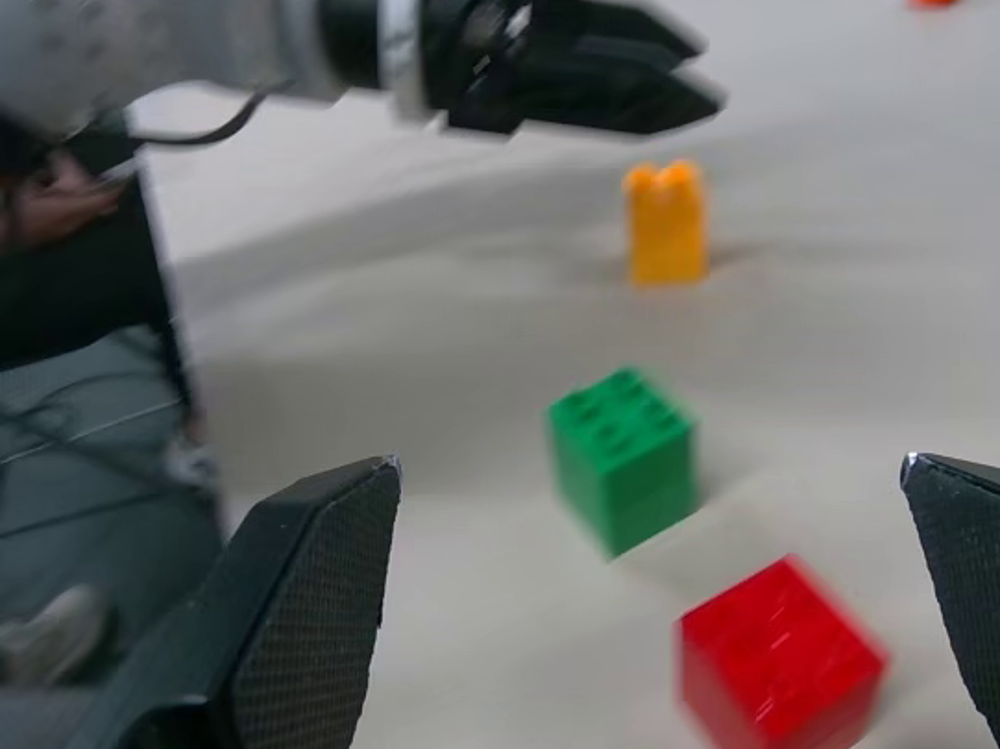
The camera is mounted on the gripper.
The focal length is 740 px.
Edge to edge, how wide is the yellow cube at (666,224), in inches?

1.2 in

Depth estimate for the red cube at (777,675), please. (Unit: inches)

5.2 in

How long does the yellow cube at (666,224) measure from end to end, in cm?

4.6 cm

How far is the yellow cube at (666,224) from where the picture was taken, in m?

0.287 m

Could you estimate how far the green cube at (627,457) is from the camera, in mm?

181 mm

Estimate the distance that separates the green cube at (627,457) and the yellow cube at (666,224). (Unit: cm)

13.6 cm

